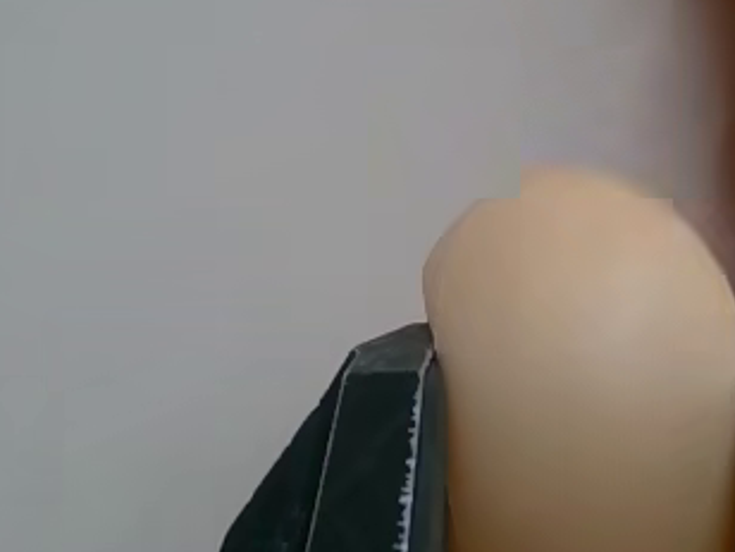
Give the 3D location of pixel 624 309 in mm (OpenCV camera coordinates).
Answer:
(22, 3, 78)

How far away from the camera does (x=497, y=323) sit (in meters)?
0.08

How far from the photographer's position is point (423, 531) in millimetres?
62

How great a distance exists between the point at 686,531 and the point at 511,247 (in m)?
0.03

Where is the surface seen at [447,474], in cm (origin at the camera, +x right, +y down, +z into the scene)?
(0.7, 1.7, 8.0)

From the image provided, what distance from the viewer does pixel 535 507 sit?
0.08 m

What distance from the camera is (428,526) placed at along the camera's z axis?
63mm

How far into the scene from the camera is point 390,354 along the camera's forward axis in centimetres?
8.3

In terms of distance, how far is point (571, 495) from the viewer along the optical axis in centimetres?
7.5

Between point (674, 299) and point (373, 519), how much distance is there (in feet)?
0.11

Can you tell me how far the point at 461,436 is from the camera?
0.262 ft

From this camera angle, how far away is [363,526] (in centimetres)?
6.3

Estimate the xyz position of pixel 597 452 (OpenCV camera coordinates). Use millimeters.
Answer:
(19, 14, 75)

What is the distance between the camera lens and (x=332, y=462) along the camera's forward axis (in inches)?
2.71
